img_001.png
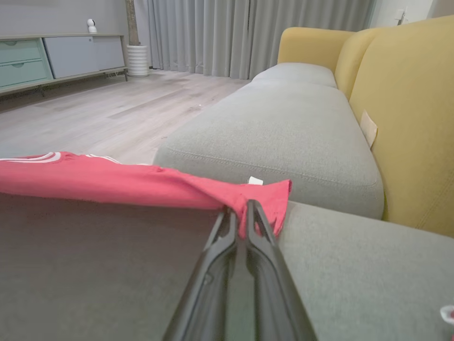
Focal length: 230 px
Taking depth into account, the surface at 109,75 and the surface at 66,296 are 352 cm apart.
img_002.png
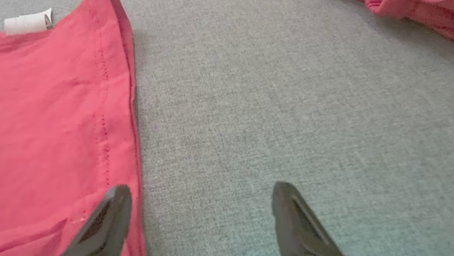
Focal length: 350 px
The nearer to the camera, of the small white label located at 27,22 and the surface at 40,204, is the surface at 40,204.
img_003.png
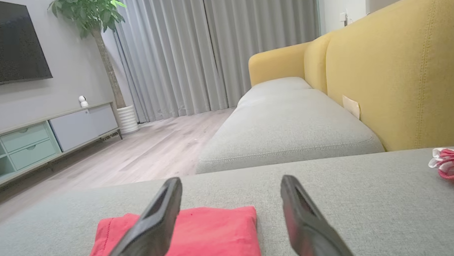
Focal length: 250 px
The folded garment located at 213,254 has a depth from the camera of 22 cm.
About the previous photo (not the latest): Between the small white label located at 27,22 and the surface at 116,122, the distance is 12 cm.
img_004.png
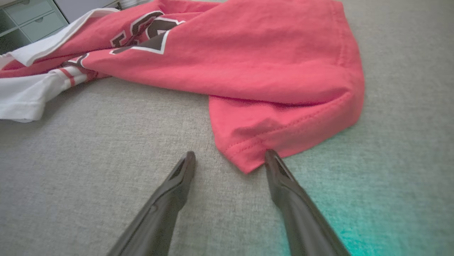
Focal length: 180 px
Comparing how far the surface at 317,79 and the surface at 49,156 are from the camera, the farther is the surface at 49,156.
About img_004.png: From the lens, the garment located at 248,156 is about 10 cm away.
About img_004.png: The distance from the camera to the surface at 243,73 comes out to 11 cm.
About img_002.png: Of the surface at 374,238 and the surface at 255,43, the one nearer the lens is the surface at 374,238.
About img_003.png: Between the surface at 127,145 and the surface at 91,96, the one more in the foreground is the surface at 127,145.
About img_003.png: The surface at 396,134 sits 63 cm from the camera.
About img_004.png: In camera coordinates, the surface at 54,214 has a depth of 10 cm.
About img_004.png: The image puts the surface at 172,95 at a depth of 14 cm.
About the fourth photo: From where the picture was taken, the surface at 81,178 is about 11 cm away.
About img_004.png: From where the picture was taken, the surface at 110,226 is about 9 cm away.
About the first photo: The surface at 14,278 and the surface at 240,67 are 374 cm apart.
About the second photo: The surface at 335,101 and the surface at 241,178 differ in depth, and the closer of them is the surface at 241,178.
